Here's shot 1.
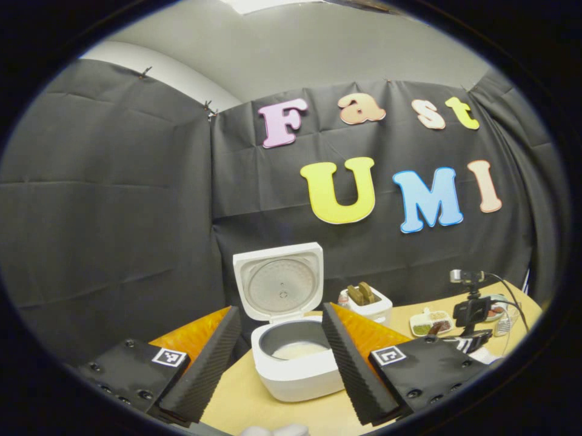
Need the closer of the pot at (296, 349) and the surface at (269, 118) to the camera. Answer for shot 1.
The nearer one is the pot at (296, 349).
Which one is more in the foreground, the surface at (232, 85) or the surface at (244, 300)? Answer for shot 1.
Pretty sure it's the surface at (244, 300).
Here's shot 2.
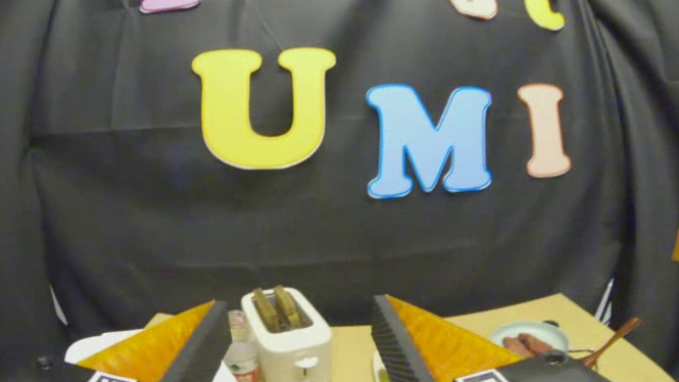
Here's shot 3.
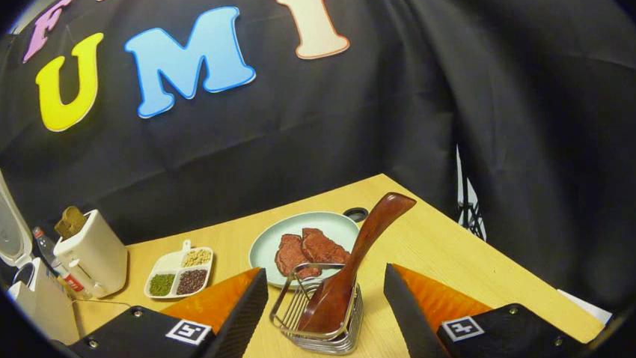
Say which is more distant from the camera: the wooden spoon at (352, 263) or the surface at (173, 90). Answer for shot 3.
The surface at (173, 90) is deeper.
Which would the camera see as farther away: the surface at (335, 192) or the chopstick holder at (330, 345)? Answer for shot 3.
I'd go with the surface at (335, 192).
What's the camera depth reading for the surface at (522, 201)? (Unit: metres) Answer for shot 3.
That's 0.471 metres.
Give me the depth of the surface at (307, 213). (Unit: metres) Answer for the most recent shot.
It's 0.499 metres away.
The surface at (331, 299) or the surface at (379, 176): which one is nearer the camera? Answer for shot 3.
The nearer one is the surface at (331, 299).
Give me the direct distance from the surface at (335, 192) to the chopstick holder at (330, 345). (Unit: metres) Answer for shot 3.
roughly 0.460 metres
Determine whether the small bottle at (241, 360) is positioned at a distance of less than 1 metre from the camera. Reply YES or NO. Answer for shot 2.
YES
